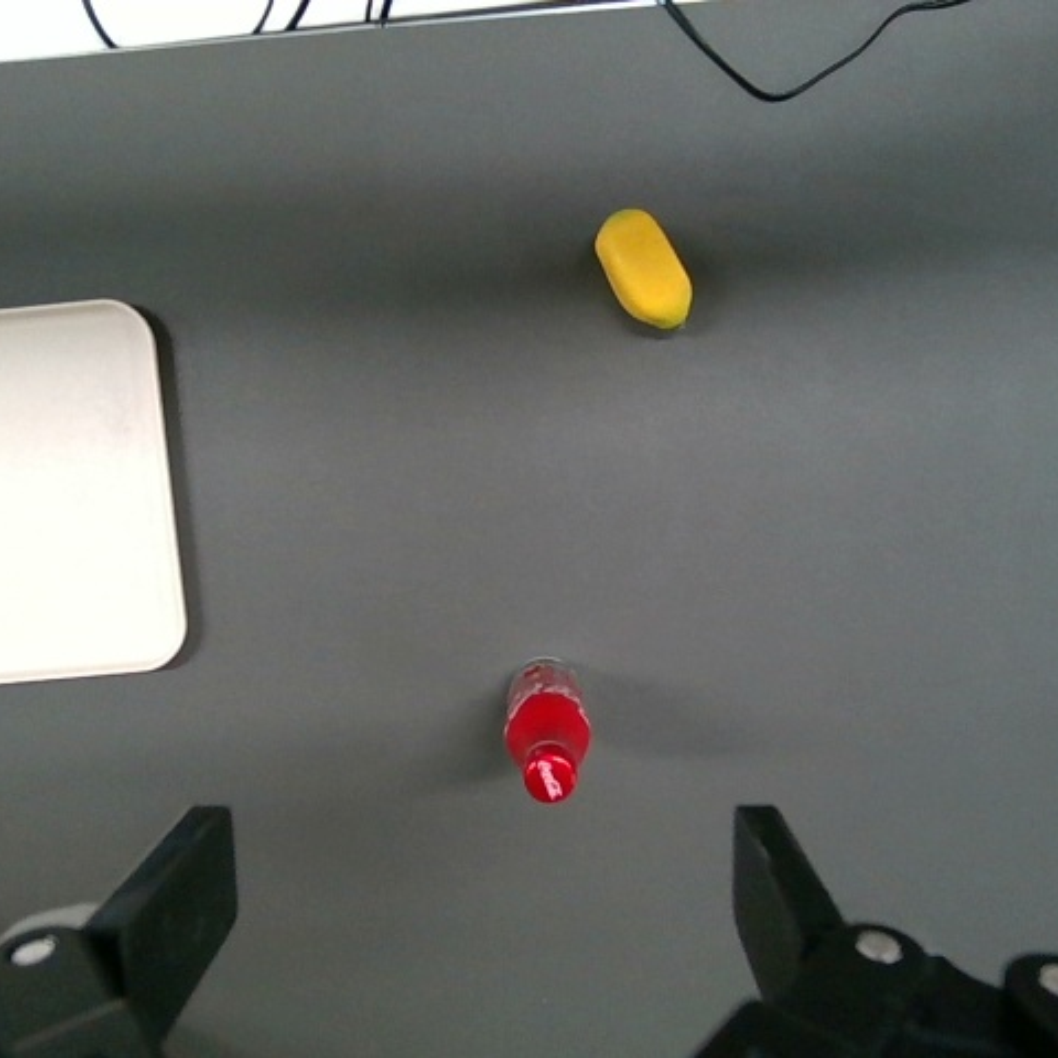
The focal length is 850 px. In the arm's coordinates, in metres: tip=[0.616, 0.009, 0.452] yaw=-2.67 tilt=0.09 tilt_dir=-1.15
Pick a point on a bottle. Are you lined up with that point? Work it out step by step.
Bottle: pixel (549, 728)
Where the gripper would land: (516, 577)
Error right in the image ≈ 0.019 m
Error up in the image ≈ -0.070 m
Image right, in the arm's axes = (cos(yaw), sin(yaw)) = (cos(-2.67), sin(-2.67)) = (-0.891, -0.454)
Image up, in the arm's axes = (-sin(yaw), cos(yaw)) = (0.454, -0.891)
Move = error right × image right + error up × image up = 0.019 × (-0.891, -0.454) + (-0.070) × (0.454, -0.891) = (-0.049, 0.054) m
New position = tip + move = (0.616, 0.009) + (-0.049, 0.054) = (0.567, 0.063) m
Distance to move = √((-0.049)² + 0.054²) = 0.073 m
Lined up (within 0.02 m)? 0.073 ≥ 0.02, so no
